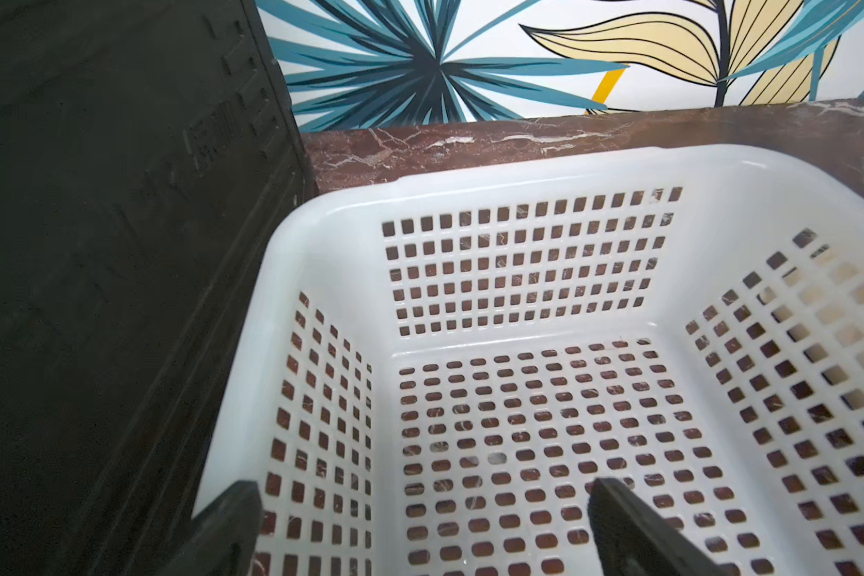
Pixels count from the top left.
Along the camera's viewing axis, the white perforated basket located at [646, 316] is 23.4cm out.
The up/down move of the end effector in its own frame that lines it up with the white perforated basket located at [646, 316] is 2.9cm down.
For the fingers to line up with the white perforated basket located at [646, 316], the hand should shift 15.1cm right.
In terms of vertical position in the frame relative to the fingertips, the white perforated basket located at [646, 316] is further up.
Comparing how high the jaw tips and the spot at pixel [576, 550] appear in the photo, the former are higher.
